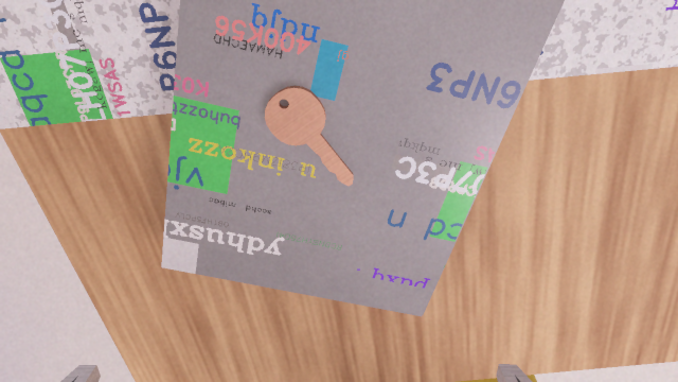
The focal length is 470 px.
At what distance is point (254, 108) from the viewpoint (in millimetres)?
189

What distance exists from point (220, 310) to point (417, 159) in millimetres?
147

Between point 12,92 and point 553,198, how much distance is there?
25.3 centimetres

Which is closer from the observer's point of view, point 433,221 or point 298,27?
point 298,27

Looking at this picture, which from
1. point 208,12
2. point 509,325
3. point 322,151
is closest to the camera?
point 208,12

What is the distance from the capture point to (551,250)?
9.68 inches

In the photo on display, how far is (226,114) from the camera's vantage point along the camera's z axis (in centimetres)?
19.1

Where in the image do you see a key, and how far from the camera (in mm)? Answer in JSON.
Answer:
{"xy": [304, 126], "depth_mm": 190}

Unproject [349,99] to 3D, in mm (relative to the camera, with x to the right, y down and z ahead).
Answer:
(4, -36, 187)

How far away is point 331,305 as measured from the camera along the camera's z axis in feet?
0.872

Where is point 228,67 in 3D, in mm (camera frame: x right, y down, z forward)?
(-43, -48, 181)

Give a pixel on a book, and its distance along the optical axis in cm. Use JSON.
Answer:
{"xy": [384, 119], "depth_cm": 19.1}

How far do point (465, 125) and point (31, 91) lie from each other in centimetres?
18.7

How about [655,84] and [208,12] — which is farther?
[655,84]

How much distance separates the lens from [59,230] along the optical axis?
9.54 inches

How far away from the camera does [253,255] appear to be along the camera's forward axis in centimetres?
22.6

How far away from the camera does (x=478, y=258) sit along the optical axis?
249 mm

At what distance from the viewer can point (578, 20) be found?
189 mm

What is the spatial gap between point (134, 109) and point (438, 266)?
0.158m
